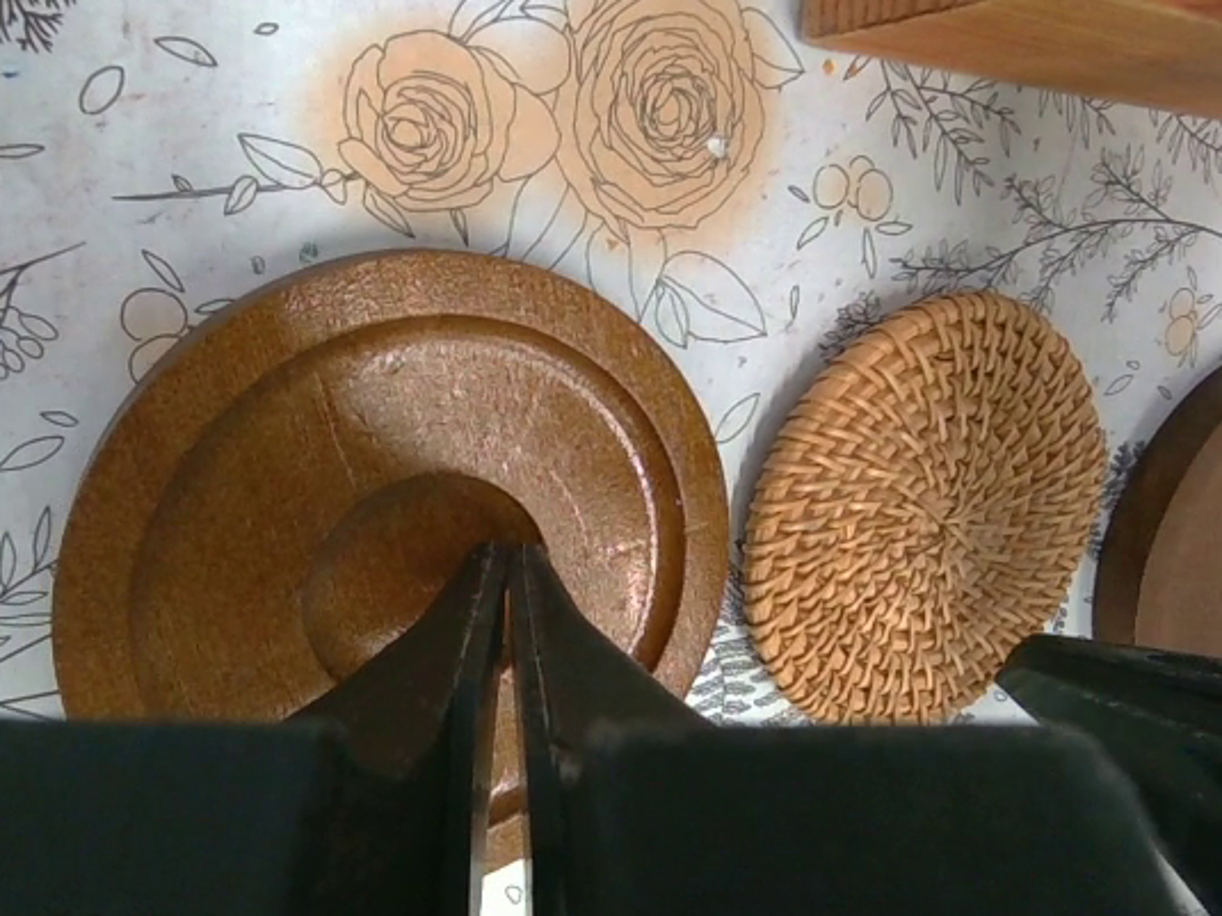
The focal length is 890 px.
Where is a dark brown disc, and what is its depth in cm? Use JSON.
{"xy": [394, 494], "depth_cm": 13.7}
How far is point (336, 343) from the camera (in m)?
0.127
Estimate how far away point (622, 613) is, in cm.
15.8
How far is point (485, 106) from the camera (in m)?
0.135
